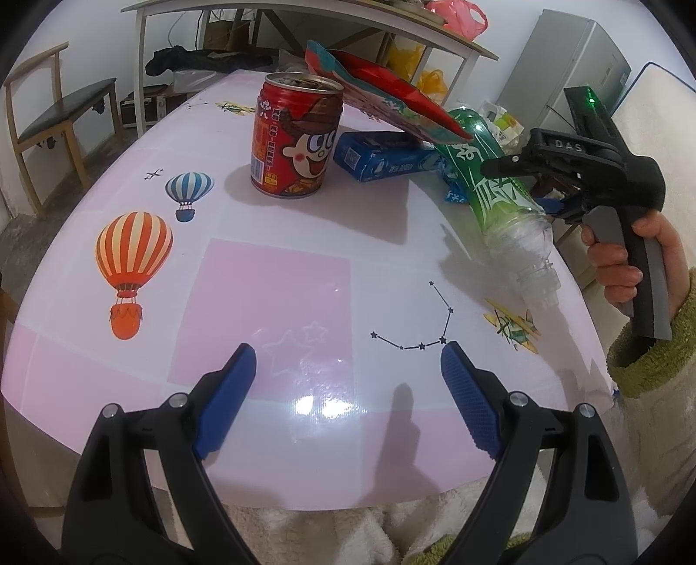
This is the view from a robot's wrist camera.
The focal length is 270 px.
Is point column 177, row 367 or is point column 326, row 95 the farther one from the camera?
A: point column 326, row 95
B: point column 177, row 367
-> A
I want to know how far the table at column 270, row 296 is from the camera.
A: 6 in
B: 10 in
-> A
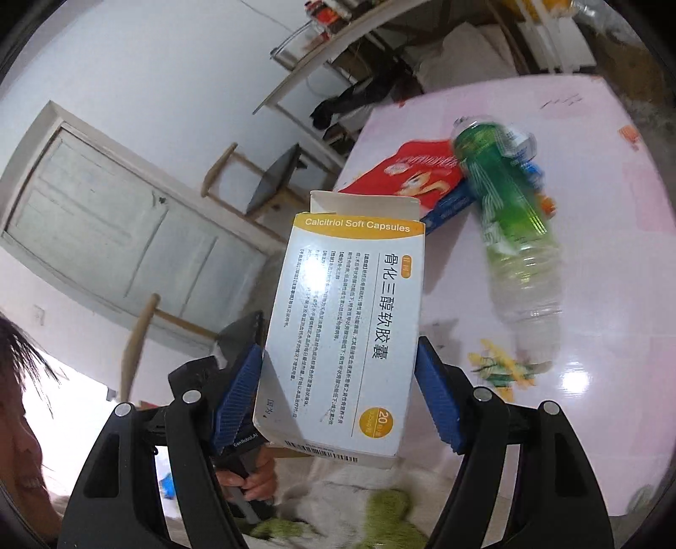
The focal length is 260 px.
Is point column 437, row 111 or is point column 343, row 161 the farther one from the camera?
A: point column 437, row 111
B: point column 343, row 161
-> B
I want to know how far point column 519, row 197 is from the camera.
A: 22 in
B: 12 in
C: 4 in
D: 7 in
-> D
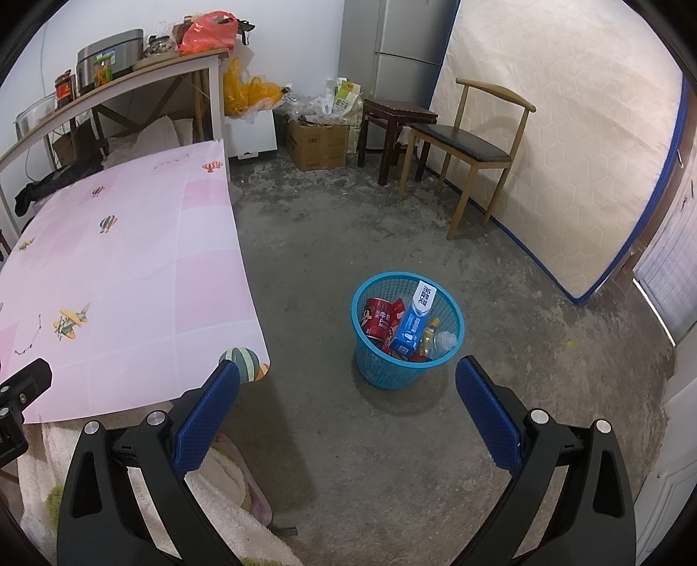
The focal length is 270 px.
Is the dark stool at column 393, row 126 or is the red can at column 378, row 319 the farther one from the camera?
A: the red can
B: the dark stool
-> B
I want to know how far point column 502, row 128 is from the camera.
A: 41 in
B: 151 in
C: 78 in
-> A
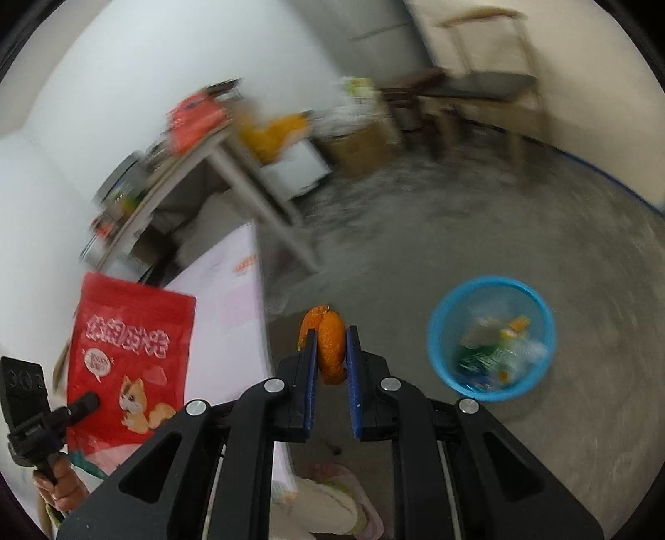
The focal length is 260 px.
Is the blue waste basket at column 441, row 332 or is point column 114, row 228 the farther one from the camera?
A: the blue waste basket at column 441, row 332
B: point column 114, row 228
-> B
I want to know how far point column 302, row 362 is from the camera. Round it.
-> 4 in
